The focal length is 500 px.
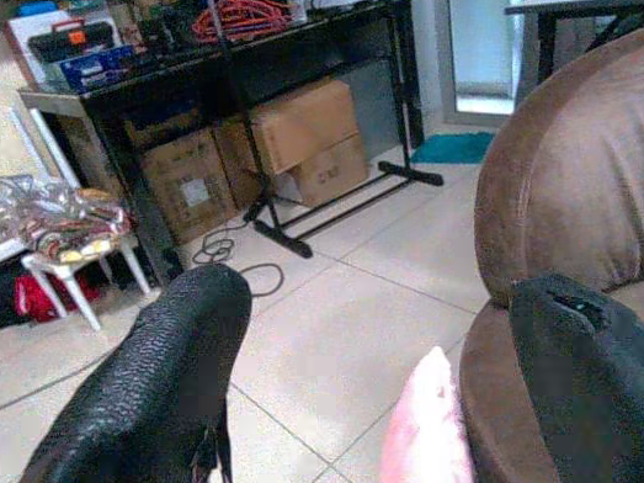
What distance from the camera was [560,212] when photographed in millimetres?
660

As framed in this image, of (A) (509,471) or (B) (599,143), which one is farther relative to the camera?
(B) (599,143)

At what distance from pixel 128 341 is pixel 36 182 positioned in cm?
171.0

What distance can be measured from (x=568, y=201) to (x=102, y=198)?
4.283ft

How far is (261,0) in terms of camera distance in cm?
151.3

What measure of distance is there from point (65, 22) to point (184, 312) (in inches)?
78.22

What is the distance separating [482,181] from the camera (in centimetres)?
70.3

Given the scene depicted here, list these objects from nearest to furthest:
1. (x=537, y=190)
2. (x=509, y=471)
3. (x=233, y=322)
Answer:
(x=233, y=322), (x=509, y=471), (x=537, y=190)

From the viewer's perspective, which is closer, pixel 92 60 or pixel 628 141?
pixel 628 141

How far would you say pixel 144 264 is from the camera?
1.697 meters

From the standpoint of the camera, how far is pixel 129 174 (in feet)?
4.927

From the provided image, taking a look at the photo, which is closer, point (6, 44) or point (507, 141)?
point (507, 141)

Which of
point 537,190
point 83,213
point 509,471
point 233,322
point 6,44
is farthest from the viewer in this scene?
point 6,44

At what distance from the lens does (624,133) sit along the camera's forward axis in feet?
2.202

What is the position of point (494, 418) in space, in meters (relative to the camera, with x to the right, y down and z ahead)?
(0.209, 0.214, 0.592)

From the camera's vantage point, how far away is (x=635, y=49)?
698 millimetres

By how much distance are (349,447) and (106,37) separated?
1546 mm

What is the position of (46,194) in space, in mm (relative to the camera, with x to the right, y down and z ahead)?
(-780, -134, 1458)

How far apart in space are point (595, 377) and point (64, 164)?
6.090 ft

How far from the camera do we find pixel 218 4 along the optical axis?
149.2 centimetres

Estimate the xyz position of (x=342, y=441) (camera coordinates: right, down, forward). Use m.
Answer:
(0.045, 0.420, 1.040)

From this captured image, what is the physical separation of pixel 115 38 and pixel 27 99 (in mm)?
354

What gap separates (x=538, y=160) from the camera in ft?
2.170
